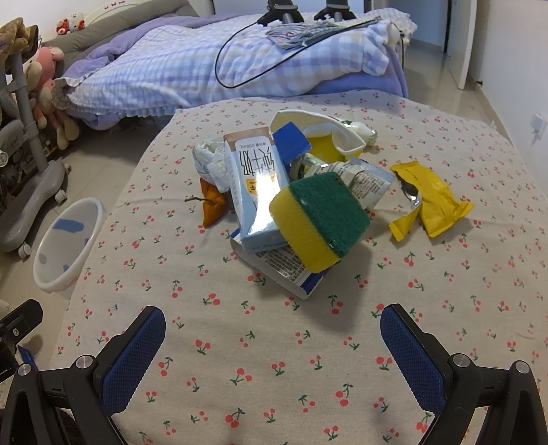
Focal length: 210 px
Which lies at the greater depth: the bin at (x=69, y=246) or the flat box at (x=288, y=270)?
bin
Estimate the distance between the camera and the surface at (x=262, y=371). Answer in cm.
16
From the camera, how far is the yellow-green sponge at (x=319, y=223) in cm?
14
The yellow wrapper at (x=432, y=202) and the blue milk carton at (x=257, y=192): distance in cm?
20
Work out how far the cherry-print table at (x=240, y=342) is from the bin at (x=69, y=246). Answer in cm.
44
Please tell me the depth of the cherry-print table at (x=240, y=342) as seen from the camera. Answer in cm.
18
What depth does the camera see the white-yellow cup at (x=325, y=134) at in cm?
27
